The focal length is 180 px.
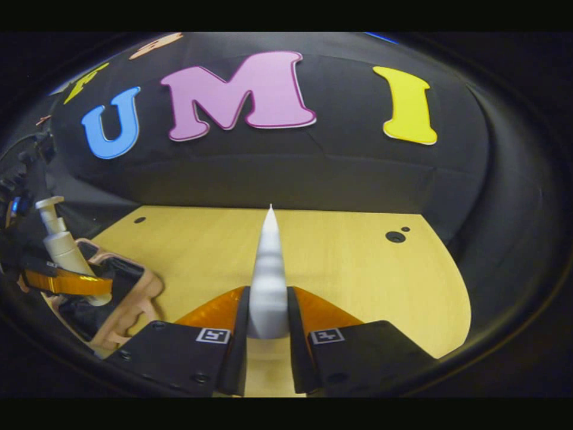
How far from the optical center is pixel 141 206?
25.86 inches

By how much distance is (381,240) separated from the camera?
0.358 m

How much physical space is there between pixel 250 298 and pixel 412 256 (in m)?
0.349

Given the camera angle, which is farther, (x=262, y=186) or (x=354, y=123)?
(x=262, y=186)

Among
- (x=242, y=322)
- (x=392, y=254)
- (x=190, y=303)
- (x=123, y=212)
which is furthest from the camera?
(x=123, y=212)

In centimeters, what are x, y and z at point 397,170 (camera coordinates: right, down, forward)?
(30.3, -14.2, 39.8)

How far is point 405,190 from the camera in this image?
43.1 cm

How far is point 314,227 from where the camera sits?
0.426 meters

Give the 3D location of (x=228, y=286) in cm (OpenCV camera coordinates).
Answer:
(-9.6, 13.7, 27.1)

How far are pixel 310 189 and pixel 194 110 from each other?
16.30 inches

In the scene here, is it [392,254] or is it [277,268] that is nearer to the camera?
[277,268]

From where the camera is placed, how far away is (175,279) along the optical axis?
0.280m

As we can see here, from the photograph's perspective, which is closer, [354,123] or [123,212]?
[354,123]

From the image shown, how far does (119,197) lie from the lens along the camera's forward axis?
23.41 inches

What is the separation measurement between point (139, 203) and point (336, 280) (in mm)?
868

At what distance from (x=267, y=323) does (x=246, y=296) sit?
31 millimetres

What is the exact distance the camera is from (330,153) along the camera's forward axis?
1.348 ft

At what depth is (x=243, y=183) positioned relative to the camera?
51.2cm

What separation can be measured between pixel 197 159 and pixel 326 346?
556 mm

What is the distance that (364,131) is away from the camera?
1.153ft

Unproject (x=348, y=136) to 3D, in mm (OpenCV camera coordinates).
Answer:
(152, -214, 371)

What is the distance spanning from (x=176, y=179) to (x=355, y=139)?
56.7 centimetres

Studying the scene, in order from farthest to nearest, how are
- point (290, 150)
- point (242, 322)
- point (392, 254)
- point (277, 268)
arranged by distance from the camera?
point (290, 150) > point (392, 254) > point (277, 268) > point (242, 322)
